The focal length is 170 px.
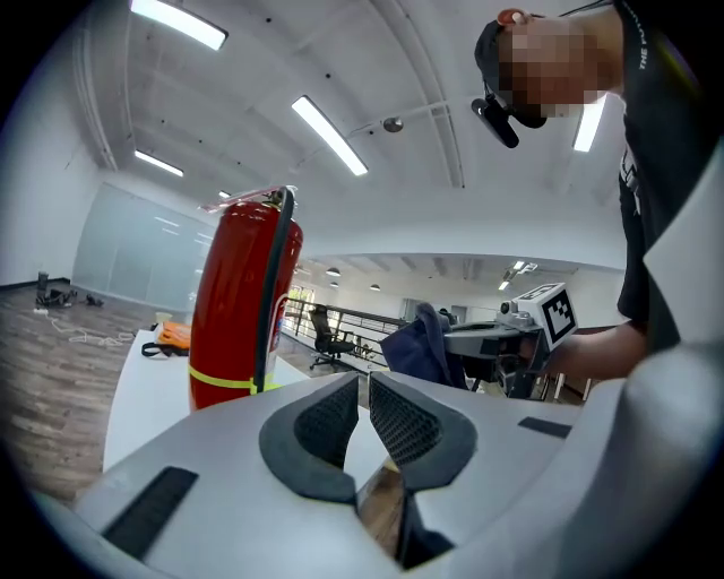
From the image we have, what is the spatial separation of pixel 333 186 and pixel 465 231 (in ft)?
9.735

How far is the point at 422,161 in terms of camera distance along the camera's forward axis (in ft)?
7.913

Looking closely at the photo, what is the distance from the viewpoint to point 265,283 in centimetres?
17.0

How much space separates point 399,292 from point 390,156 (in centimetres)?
416.3

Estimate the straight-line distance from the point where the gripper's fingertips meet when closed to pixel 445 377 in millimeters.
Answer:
142

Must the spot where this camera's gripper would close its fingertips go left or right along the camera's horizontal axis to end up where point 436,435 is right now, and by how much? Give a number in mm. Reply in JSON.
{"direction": "right", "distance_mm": 22}

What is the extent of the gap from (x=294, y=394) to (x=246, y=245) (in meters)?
0.184

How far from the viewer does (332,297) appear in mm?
5746

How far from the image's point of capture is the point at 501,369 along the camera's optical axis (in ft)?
0.607

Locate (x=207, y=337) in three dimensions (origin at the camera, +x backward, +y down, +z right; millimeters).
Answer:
(-161, 60, -190)

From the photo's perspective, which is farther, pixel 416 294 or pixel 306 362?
pixel 416 294

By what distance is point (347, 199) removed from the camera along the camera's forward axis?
388.9 cm

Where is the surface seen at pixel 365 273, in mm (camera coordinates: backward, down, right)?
(-6032, -550, 88)

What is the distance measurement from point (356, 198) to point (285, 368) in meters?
3.946

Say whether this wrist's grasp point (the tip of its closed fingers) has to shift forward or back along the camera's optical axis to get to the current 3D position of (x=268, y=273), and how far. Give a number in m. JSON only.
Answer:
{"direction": "forward", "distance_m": 0.060}

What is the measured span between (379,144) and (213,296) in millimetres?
3241

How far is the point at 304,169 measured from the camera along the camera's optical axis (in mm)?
3150

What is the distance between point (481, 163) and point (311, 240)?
4.089 m

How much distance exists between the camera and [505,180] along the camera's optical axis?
6.722 feet

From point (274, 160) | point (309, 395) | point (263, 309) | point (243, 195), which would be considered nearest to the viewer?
point (309, 395)

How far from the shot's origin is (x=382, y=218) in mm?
3289

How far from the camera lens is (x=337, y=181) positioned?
3395mm

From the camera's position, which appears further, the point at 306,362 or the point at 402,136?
the point at 306,362

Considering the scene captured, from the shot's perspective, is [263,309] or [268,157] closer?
[263,309]

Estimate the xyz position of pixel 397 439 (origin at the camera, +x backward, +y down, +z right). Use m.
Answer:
(-0.077, 0.085, 0.019)

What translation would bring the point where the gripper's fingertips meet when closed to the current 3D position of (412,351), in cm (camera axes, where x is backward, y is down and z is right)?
(-9.4, 2.6, 5.4)

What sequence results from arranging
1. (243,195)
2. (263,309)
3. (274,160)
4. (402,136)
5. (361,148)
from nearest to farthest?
(263,309) < (243,195) < (402,136) < (361,148) < (274,160)
